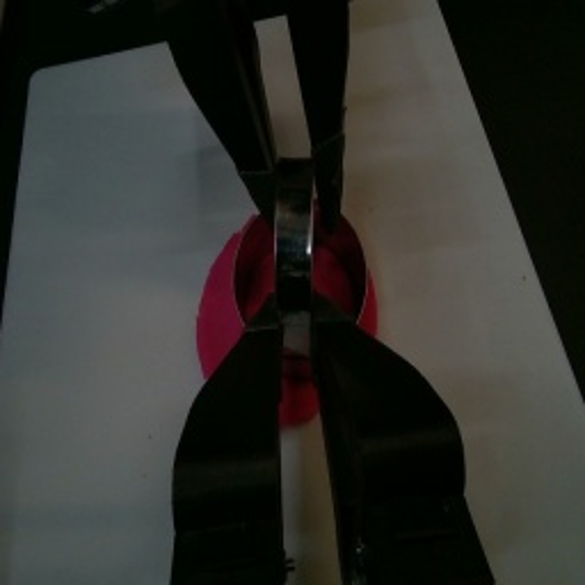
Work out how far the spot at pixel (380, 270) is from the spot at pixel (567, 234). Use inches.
3.5 in.
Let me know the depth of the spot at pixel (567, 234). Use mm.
164 mm.
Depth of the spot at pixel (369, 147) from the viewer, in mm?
173 mm.
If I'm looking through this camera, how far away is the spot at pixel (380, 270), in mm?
162 mm.
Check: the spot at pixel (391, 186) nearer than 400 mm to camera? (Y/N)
Y.
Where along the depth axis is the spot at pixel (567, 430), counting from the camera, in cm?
14.8 cm.
